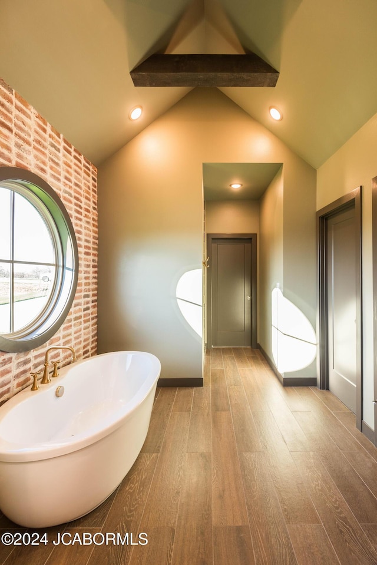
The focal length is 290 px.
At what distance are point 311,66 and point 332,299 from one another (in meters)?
2.19

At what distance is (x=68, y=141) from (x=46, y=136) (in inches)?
15.2

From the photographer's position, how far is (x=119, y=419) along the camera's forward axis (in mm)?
1497

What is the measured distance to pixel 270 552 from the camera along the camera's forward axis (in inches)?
53.2

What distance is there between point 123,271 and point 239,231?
2.43 metres

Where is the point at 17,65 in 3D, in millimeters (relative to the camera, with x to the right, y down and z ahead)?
(-1077, -1372, 1826)

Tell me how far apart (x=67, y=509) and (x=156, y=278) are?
7.60 feet

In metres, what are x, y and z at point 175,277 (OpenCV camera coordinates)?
(-0.15, -0.06, 3.40)

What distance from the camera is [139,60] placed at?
2420 mm

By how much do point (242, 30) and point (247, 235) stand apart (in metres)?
3.00

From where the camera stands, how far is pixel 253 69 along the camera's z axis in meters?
2.50

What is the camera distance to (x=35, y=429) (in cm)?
184

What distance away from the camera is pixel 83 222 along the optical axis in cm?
302

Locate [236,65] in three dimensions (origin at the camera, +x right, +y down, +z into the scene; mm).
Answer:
(411, -1861, 2477)

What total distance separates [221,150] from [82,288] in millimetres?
2228

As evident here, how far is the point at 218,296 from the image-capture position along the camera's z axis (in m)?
5.15

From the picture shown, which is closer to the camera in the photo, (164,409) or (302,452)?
(302,452)

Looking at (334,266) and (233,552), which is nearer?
(233,552)

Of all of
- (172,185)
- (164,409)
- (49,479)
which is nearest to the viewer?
(49,479)

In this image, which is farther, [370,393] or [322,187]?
[322,187]

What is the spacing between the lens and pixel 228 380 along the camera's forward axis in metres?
3.60

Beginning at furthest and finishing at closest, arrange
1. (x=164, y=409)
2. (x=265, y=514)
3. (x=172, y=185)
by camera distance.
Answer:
(x=172, y=185)
(x=164, y=409)
(x=265, y=514)

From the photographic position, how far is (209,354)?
4734mm
